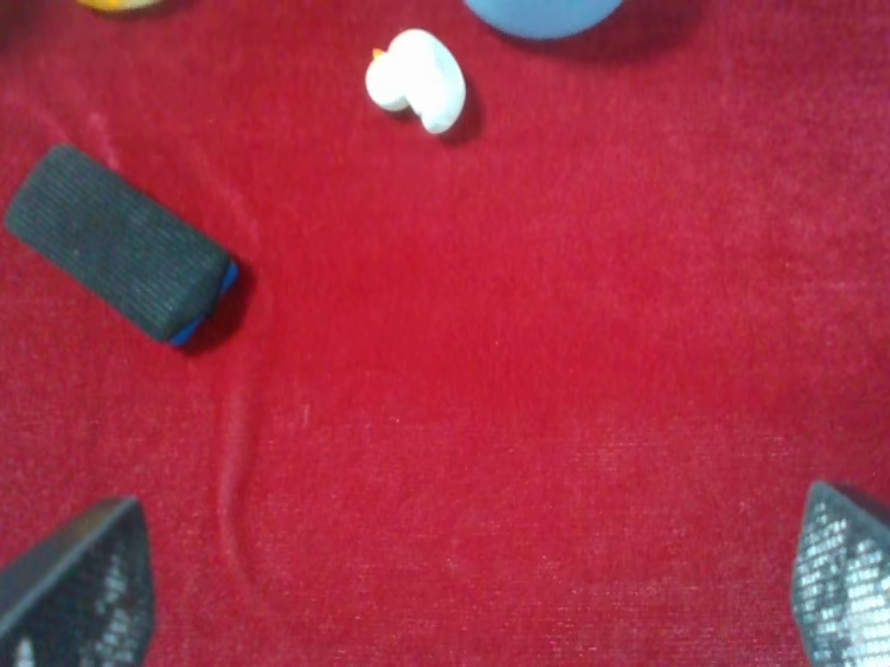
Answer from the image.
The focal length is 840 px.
width across the white toy (millimetres) ... 54
depth reading for the white toy (millimetres) ... 428
